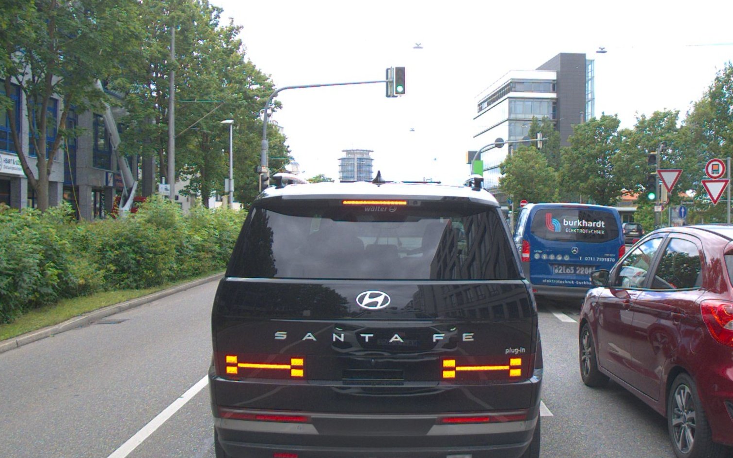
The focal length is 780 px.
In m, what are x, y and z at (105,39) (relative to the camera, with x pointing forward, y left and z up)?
(25.03, 8.21, 5.67)

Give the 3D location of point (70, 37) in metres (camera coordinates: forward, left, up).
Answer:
(25.36, 9.42, 5.81)

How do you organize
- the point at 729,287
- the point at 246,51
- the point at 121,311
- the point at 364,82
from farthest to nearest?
the point at 246,51, the point at 364,82, the point at 121,311, the point at 729,287

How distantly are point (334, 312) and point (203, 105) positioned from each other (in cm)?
3949

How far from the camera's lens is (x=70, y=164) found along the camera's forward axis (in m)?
40.6

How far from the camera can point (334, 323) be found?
3.71 metres

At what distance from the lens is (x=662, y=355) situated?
544cm

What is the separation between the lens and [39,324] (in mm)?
11653

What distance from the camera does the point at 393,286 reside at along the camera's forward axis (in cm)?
384

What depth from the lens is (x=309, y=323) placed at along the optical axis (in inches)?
147

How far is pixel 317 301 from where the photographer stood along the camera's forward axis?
3.80 metres

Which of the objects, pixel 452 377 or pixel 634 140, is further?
pixel 634 140

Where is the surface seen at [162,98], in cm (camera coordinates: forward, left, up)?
(4240, 1087, 664)

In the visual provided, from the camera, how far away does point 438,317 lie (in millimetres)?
3786

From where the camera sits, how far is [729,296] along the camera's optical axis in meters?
4.65

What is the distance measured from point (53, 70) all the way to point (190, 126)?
15542 millimetres

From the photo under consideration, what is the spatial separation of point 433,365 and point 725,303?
197 centimetres

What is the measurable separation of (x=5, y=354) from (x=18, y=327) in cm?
166

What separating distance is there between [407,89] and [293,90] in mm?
4123

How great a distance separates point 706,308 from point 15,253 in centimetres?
1035

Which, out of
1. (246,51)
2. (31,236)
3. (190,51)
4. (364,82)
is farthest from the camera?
(246,51)

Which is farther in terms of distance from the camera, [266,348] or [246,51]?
[246,51]

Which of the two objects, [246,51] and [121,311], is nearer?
[121,311]
